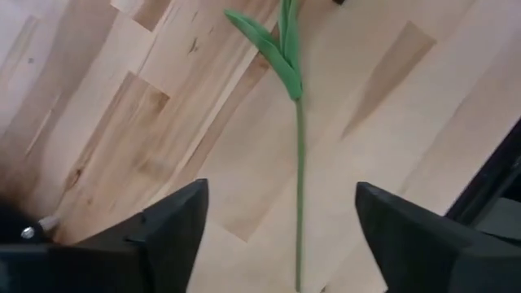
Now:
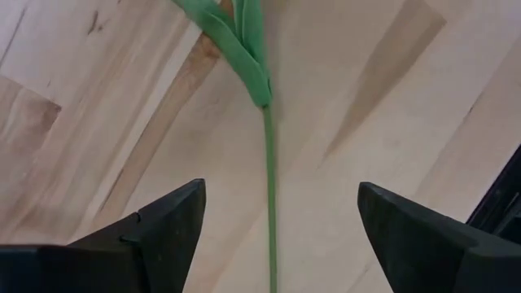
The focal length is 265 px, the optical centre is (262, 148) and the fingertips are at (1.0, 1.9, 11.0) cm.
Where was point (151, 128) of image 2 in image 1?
[221, 112]
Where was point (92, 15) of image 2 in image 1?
[193, 40]
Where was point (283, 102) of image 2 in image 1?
[312, 97]
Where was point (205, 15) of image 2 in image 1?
[261, 40]
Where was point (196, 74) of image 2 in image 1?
[253, 78]
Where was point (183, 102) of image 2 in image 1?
[243, 96]
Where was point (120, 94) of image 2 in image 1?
[205, 90]
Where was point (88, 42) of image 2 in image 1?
[188, 57]
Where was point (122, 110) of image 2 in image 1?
[205, 100]
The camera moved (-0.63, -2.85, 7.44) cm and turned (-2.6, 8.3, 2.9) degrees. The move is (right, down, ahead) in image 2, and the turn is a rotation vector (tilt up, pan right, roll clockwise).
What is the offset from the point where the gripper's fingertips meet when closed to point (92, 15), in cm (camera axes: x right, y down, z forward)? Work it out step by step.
Match in image 1: (193, 40)
Lens distortion: small
Corrected for the turn = (193, 40) rotated by (2.6, -8.3, -2.9) degrees = (142, 24)
Parallax in x = 142 − 92 = 50 px
Pixels from centre = 142 − 262 = -120 px
Depth = (focal length × move right − pixels from centre × move ahead) / parallax = (265 × (-0.63) − (-120) × 7.44) / 50 = (-166.95 − (-892.8)) / 50 = 725.85 / 50 = 14.5 cm
Right of the camera ≈ -9.4 cm
Down from the camera ≈ -7.4 cm
From the fingertips = (right, down, depth) − fingertips = (-9.4, -7.4, 14.5) − (1.0, 1.9, 11.0) = (-10.4, -9.3, 3.5) cm
Would closing now pinch that exact spot? no
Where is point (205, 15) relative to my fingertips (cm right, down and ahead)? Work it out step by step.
Match in image 1: (261, 40)
Lens distortion: small
Corrected for the turn = (261, 40) rotated by (2.6, -8.3, -2.9) degrees = (216, 25)
Parallax in x = 216 − 205 = 11 px
Pixels from centre = 216 − 262 = -46 px
Depth = (focal length × move right − pixels from centre × move ahead) / parallax = (265 × (-0.63) − (-46) × 7.44) / 11 = (-166.95 − (-342.24)) / 11 = 175.29 / 11 = 15.9 cm
Right of the camera = (x − centre x) × depth / focal length = (205 − 262) × 15.9 / 265 = -3.4 cm
Down from the camera = (y − centre y) × depth / focal length = (15 − 148) × 15.9 / 265 = -8.0 cm
From the fingertips = (right, down, depth) − fingertips = (-3.4, -8.0, 15.9) − (1.0, 1.9, 11.0) = (-4.4, -9.9, 4.9) cm
Would closing now pinch that exact spot? no
